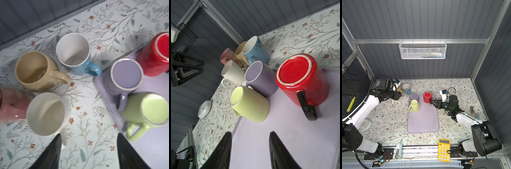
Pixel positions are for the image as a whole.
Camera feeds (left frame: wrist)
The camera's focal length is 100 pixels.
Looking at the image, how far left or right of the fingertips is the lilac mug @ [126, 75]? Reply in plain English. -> Taken left-right from the claw, the lilac mug @ [126, 75] is located 8.8 cm to the right.
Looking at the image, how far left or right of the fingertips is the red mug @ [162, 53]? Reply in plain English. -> Taken left-right from the claw, the red mug @ [162, 53] is located 17.8 cm to the right.
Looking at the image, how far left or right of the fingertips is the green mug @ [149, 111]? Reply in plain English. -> Taken left-right from the claw, the green mug @ [149, 111] is located 11.9 cm to the right.
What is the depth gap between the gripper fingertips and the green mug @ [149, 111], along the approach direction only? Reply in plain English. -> The fingertips would draw level with the green mug @ [149, 111] after a forward move of 7.8 cm.
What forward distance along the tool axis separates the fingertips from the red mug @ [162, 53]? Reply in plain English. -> Looking down the gripper's axis, the fingertips are behind the red mug @ [162, 53] by 16.7 cm.
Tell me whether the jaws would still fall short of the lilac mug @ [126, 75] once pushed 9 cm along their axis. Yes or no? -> yes
